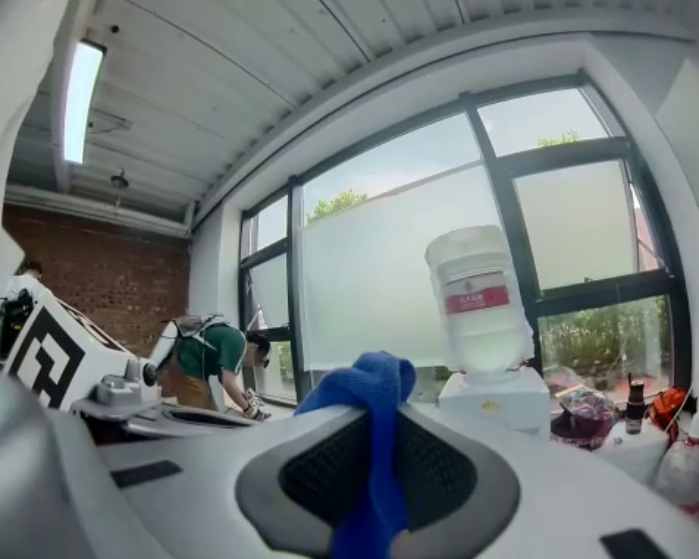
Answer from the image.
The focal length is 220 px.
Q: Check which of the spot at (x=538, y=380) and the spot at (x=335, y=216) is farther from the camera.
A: the spot at (x=335, y=216)
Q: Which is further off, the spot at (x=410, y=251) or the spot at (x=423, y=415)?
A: the spot at (x=410, y=251)
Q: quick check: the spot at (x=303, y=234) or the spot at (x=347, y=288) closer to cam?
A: the spot at (x=347, y=288)
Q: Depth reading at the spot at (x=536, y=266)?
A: 0.95 metres
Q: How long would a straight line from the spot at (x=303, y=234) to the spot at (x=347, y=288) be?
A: 0.75 metres
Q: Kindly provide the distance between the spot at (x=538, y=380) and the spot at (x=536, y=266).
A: 0.79 metres
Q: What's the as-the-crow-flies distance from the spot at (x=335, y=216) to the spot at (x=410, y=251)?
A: 0.77 metres
